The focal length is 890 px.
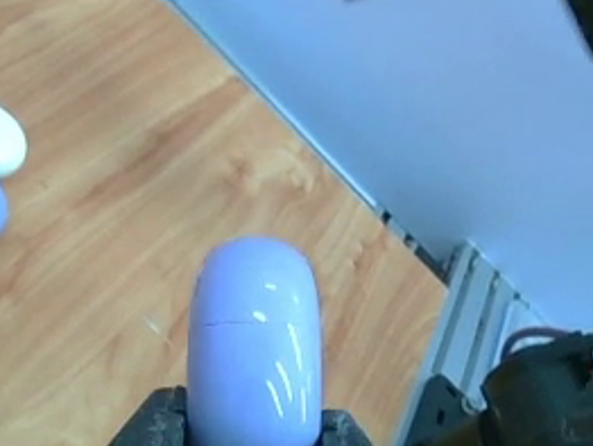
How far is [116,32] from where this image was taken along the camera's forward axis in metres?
0.669

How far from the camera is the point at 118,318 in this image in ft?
1.638

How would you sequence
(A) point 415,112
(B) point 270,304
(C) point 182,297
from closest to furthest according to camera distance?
(B) point 270,304 < (C) point 182,297 < (A) point 415,112

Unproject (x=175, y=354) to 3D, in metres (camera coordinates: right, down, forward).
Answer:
(-0.071, 0.077, 0.513)

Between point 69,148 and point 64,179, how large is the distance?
2.8 centimetres

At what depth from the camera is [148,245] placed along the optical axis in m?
0.552

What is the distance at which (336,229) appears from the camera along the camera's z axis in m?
0.714

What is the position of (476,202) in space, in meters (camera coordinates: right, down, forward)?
(0.168, -0.018, 0.846)

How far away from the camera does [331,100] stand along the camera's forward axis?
0.845m

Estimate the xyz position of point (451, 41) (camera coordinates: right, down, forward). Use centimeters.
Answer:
(13.3, -15.5, 78.8)

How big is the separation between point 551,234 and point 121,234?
453mm

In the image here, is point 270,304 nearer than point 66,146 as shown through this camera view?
Yes

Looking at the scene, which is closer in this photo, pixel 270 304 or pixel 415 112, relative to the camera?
pixel 270 304

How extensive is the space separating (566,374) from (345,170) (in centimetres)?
40.3

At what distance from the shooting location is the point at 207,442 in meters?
0.122

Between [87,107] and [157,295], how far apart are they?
0.146 meters

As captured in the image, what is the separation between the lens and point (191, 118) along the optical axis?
2.195 feet

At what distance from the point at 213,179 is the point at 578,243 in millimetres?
376

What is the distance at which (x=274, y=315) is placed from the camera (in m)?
0.127

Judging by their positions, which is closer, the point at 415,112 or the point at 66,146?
the point at 66,146

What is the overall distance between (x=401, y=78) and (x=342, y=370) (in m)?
0.314

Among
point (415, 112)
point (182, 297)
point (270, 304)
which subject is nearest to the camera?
point (270, 304)

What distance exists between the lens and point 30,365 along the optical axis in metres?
0.439
